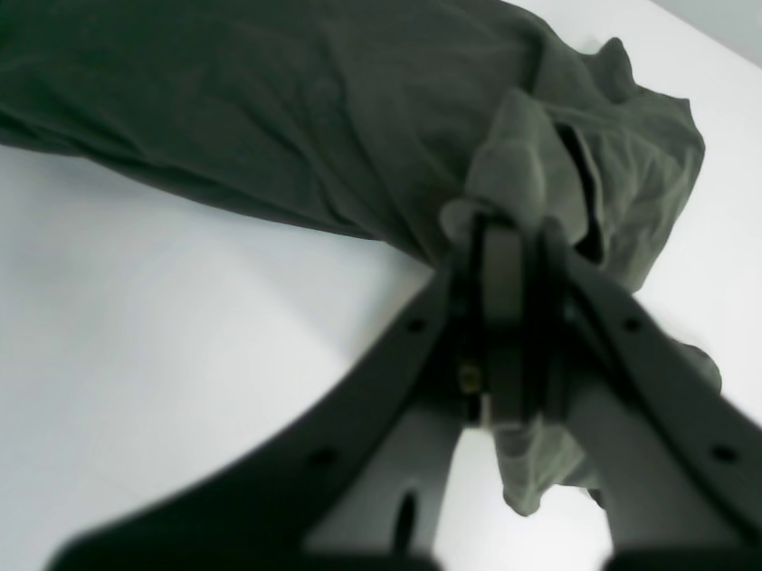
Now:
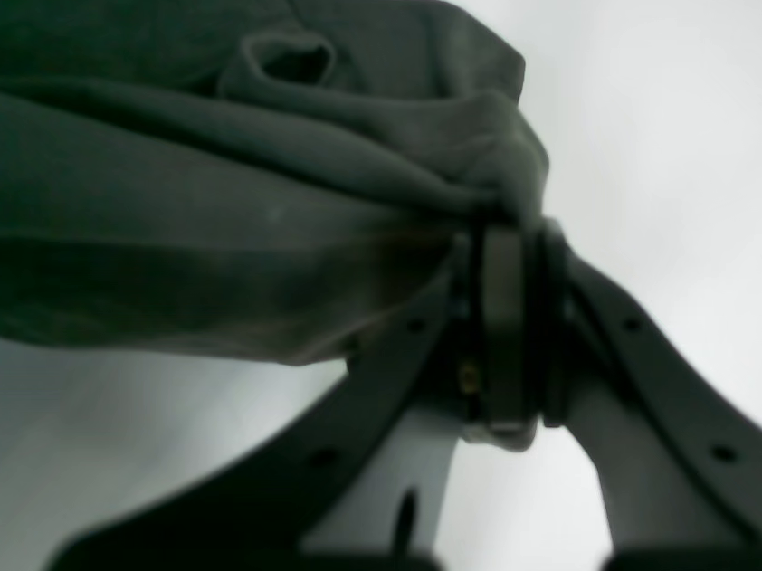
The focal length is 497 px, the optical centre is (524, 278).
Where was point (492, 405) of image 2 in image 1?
on the gripper
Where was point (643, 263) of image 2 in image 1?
[504, 561]
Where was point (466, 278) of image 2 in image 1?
on the gripper
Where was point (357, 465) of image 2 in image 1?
on the gripper
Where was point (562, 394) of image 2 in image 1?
on the gripper
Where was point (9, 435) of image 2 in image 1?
out of view
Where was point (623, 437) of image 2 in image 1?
on the gripper
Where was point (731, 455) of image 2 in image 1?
on the gripper
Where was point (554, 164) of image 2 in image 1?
hidden
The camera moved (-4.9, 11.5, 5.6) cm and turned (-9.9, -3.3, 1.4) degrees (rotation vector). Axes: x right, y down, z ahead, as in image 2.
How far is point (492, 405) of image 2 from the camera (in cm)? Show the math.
Same point in image 1: it moves with the camera, so can't triangulate
Depth ≈ 10.0 cm
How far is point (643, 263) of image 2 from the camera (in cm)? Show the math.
Same point in image 1: (504, 561)
Lens distortion: small
With the camera's turn undone = (504, 561) rotated by (9.9, 3.3, -1.4) degrees = (539, 456)
Disparity in y = 456 - 263 = 193 px
Pixels from centre = 456 - 278 = 178 px
Depth = (focal length × move down - pixels from centre × move ahead) / disparity = (497 × 11.5 - 178 × 5.6) / 193 = (5715.5 - 996.8) / 193 = 4718.7 / 193 = 24.4 cm
